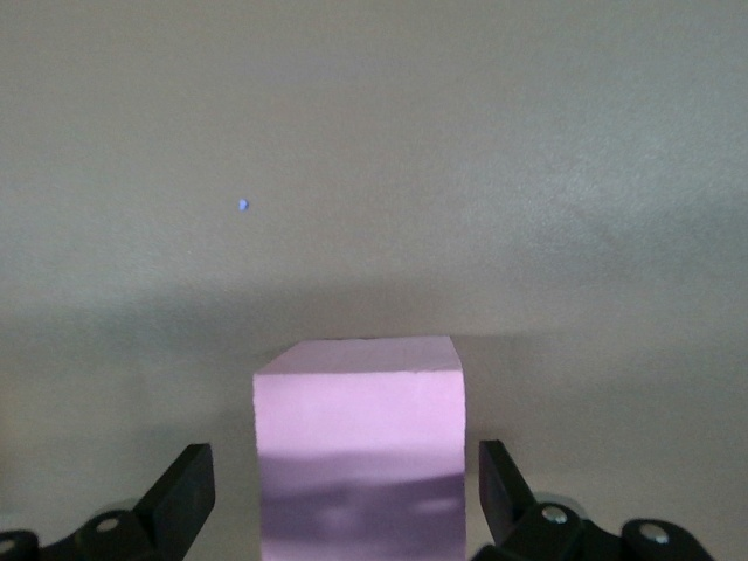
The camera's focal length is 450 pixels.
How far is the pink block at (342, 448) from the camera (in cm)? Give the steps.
Real span: about 6.2 cm
Endpoints: (258, 448), (463, 448)
Span in the image = 463 - 258 = 205 px
Depth = focal length * real span / span in the image = 450 * 6.2 / 205 = 13.6 cm
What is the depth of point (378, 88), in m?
0.187
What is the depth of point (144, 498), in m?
0.115
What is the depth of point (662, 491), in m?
0.185
